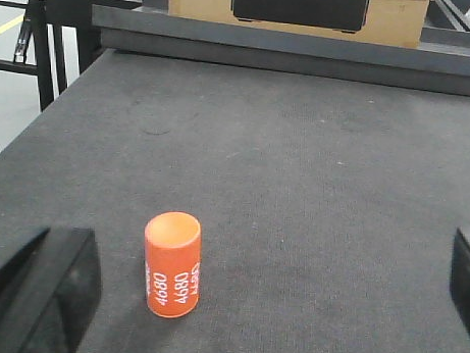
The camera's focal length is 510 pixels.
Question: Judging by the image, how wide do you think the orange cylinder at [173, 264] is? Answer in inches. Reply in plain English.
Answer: Looks like 1.7 inches.

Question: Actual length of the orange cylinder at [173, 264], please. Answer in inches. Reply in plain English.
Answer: Approximately 3.5 inches.

